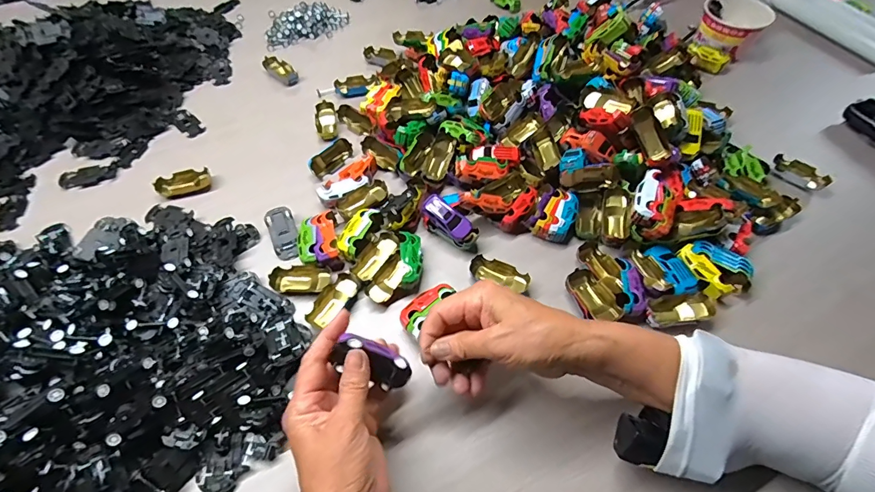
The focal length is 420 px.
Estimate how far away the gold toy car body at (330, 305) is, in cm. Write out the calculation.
Edges: (357, 279), (311, 326)
Real size ~ 6.8 cm
Apparent size = sqrt((357 - 311)**2 + (326 - 279)**2) = 66 px
Distance from the camera = focal length * real size / apparent size = 420 * 6.8 / 66 = 43.3 cm
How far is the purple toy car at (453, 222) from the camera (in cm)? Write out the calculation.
Edges: (422, 204), (476, 246)
Real size ~ 7.7 cm
Apparent size = sqrt((476 - 422)**2 + (246 - 204)**2) = 68 px
Distance from the camera = focal length * real size / apparent size = 420 * 7.7 / 68 = 47.6 cm
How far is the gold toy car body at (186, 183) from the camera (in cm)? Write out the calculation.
Edges: (155, 190), (211, 176)
Real size ~ 7.3 cm
Apparent size = sqrt((211 - 155)**2 + (190 - 176)**2) = 58 px
Distance from the camera = focal length * real size / apparent size = 420 * 7.3 / 58 = 52.9 cm
